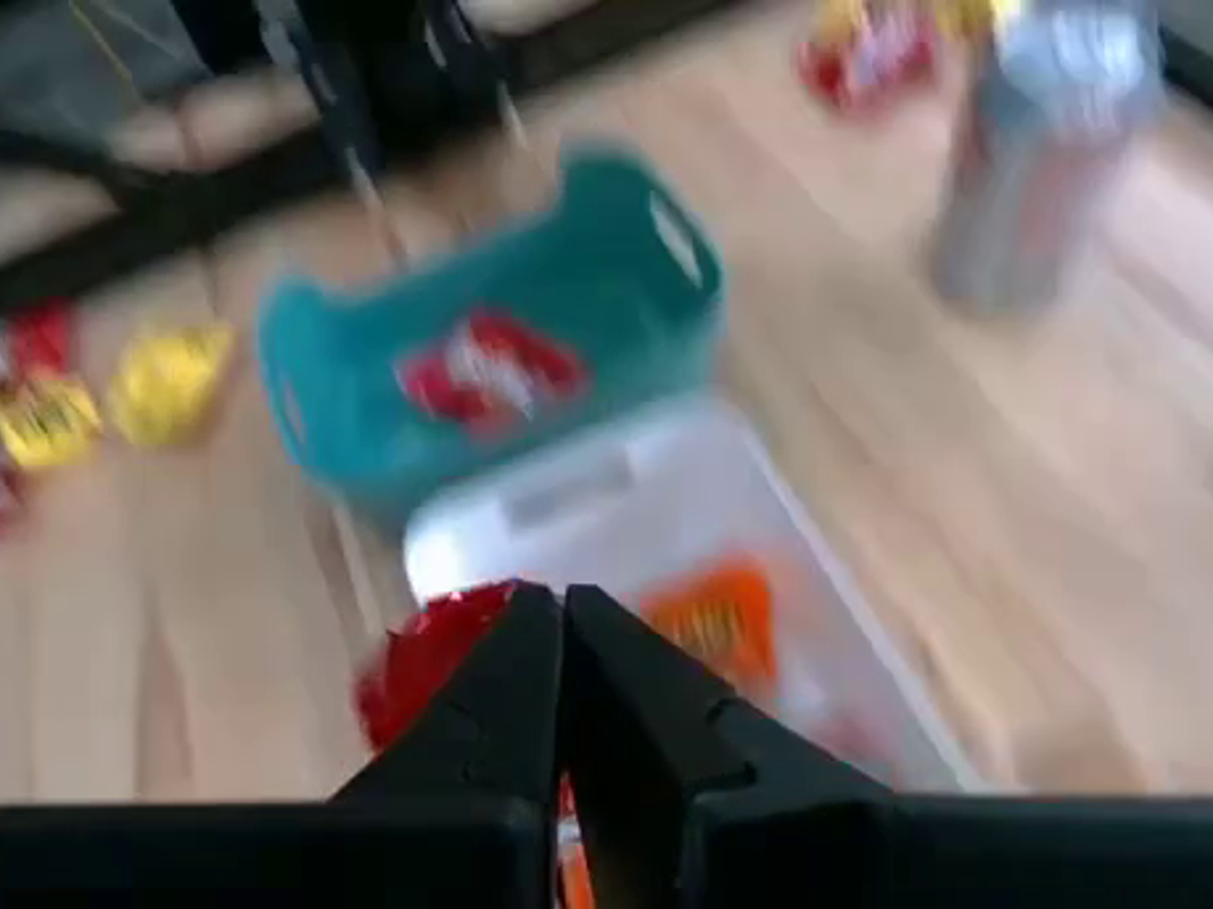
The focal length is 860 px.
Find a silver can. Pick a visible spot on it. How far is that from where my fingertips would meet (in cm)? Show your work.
Where the fingertips would meet: at (571, 623), depth ≈ 10.9 cm
Silver can: at (1066, 93), depth ≈ 31.5 cm
Ahead = object depth - fingertip depth = 31.5 - 10.9 = 20.6 cm
Right of the fingertips ≈ 20.4 cm
Down from the fingertips ≈ -16.1 cm
Straight-line distance = √(ahead² + right² + down²) = √(20.6² + 20.4² + (-16.1)²) = 33.2 cm
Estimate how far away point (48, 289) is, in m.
0.585
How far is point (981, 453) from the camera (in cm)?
37.8
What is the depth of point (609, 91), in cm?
57.1
